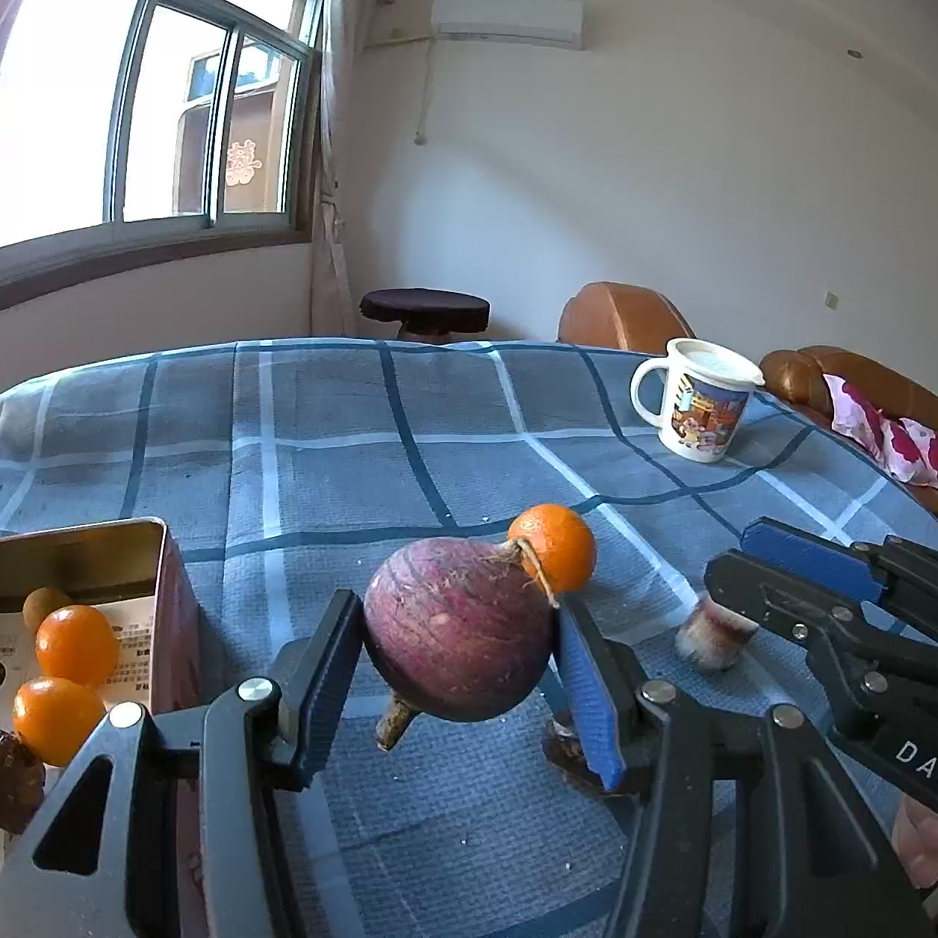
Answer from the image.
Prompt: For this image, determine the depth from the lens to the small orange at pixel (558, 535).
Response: approx. 21.3 centimeters

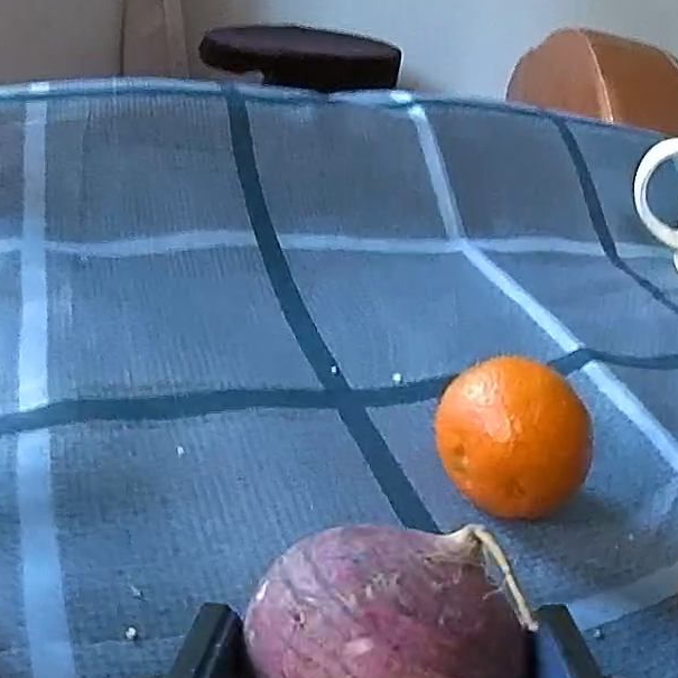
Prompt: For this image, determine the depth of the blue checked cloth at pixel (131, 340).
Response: approx. 23.2 centimeters

